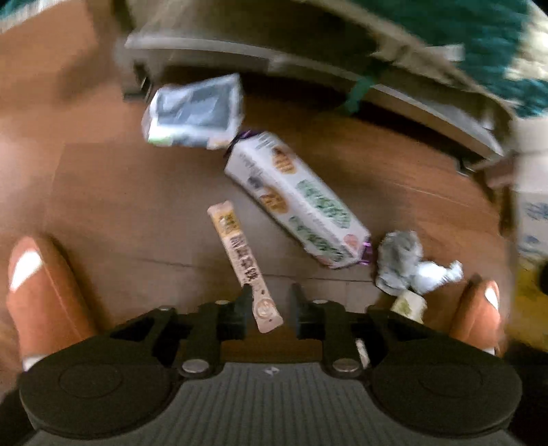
Q: Estimate the real-world distance between the spot at pixel (101, 57) and the spot at pixel (346, 214).
A: My estimate is 434 mm.
Q: Please compute the straight-line distance between the spot at pixel (332, 210) and the spot at pixel (92, 297).
A: They're about 296 mm apart.
Q: How far away from the viewer does the spot at pixel (274, 321) sit?
A: About 289 mm.
Q: Calculate the distance from the spot at pixel (274, 321) to the spot at pixel (345, 220).
A: Roughly 141 mm in a straight line.
